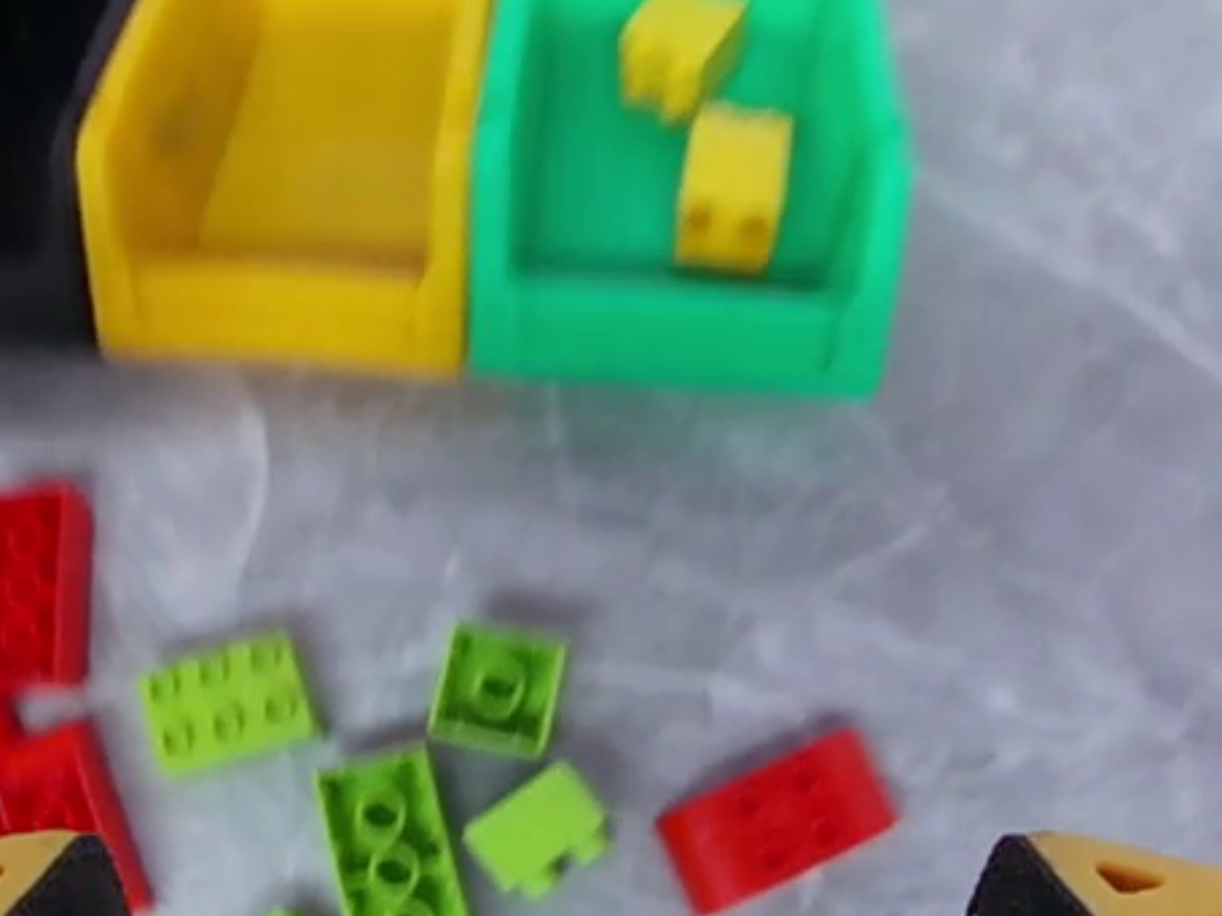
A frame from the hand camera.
Question: Which has the narrower real-world width, the yellow lego located at x=729, y=205 or the yellow plastic bin located at x=275, y=143?
Answer: the yellow lego

Question: Compared to the yellow plastic bin located at x=275, y=143, is the yellow lego located at x=729, y=205 more to the left or to the right in this photo?
Answer: right

